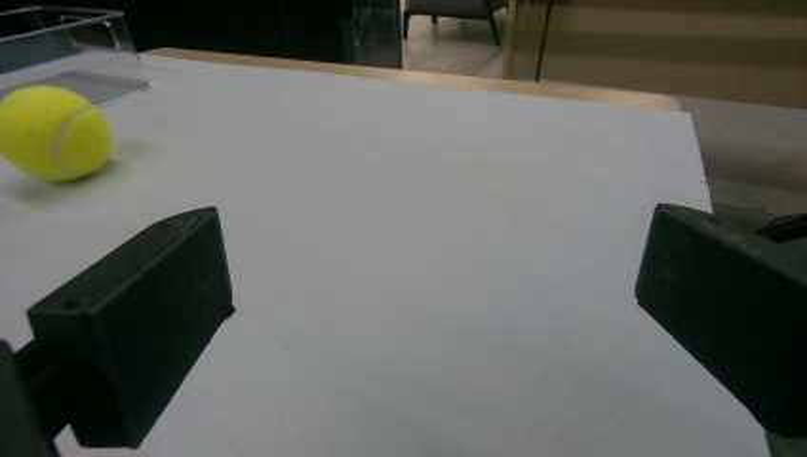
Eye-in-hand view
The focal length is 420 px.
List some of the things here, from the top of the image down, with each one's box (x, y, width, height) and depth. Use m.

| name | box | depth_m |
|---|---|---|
| clear plastic container | [0, 6, 148, 97] | 0.405 |
| yellow tennis ball | [0, 86, 112, 95] | 0.273 |

